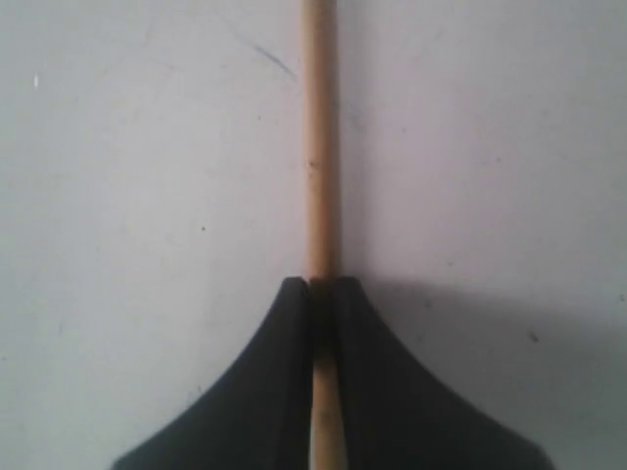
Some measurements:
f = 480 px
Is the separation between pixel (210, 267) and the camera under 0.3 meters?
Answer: yes
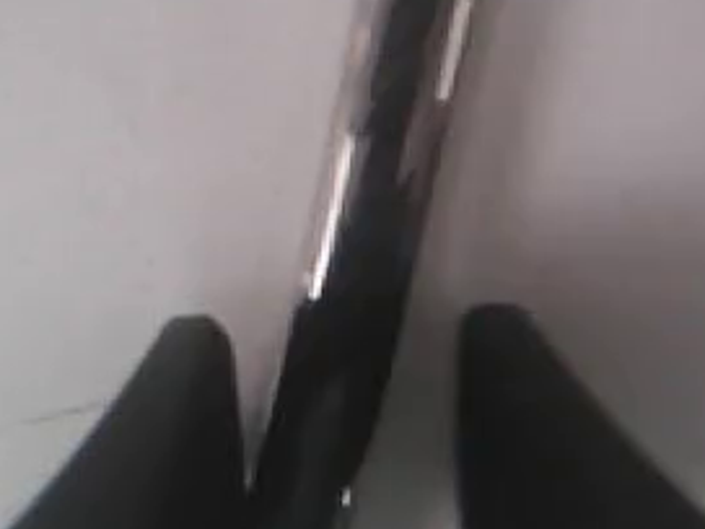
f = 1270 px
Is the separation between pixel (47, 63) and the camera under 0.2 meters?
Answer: yes
